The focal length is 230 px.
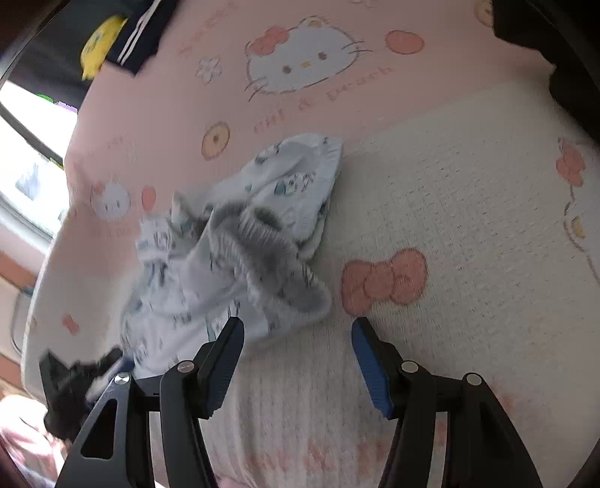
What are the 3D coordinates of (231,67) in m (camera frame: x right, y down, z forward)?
(-0.135, -0.371, 0.328)

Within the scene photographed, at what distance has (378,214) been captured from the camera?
0.159 metres

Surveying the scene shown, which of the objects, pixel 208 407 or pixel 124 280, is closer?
pixel 208 407

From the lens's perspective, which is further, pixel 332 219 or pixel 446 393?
pixel 332 219

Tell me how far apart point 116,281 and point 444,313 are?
2.041ft

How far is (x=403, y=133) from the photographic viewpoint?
17.1 centimetres

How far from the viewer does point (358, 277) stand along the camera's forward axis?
5.84 inches

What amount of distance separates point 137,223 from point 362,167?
0.553 m

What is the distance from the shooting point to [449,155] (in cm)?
14.0

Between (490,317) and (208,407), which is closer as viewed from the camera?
(208,407)

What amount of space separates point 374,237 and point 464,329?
8.6 cm

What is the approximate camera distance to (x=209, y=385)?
68 mm

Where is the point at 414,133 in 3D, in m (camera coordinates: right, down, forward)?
(0.101, -0.108, 0.165)

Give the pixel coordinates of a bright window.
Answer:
(23, 169)

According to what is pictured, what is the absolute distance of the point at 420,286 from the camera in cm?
12.2

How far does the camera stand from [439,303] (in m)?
0.111

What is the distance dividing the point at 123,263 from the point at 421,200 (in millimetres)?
604

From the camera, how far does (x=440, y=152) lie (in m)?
0.146
